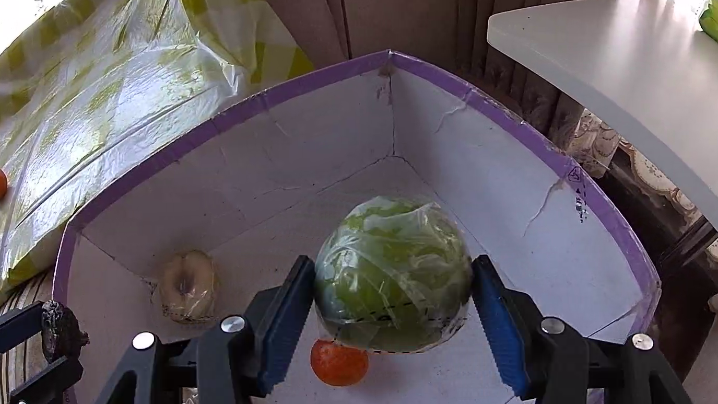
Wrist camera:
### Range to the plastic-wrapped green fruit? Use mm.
roughly 95 mm

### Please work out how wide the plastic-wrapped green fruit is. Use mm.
roughly 54 mm

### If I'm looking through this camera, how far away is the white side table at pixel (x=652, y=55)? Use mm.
roughly 228 mm

